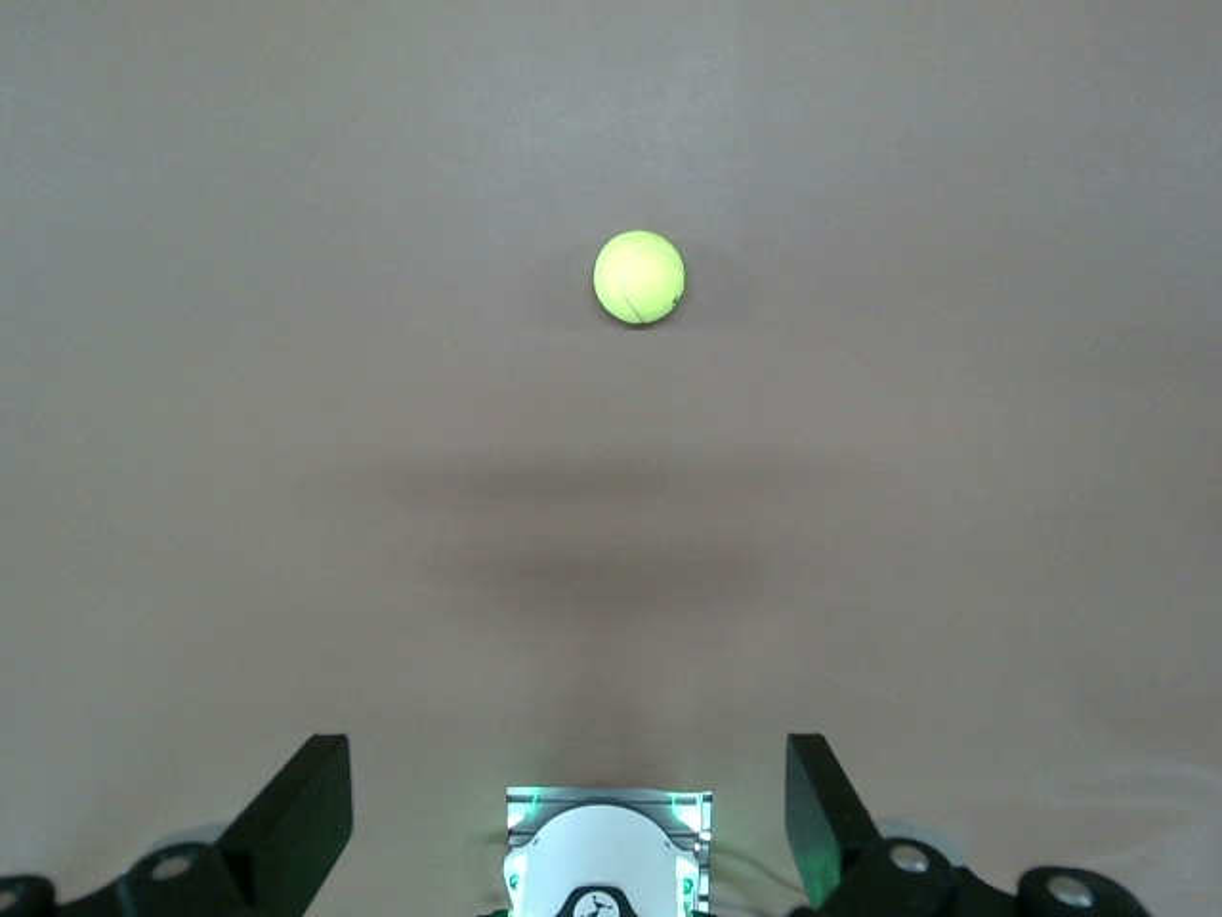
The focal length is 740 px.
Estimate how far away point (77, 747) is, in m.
0.685
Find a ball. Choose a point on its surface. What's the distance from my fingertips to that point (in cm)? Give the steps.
Where the fingertips would meet: at (570, 746), depth ≈ 16.4 cm
Ball: at (638, 277), depth ≈ 51.7 cm
Ahead = object depth − fingertip depth = 51.7 − 16.4 = 35.3 cm
Right of the fingertips ≈ 2.5 cm
Down from the fingertips ≈ -19.4 cm
Distance = √(ahead² + right² + down²) = √(35.3² + 2.5² + (-19.4)²) = 40.4 cm
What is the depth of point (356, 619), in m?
0.647
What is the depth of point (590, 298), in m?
0.573
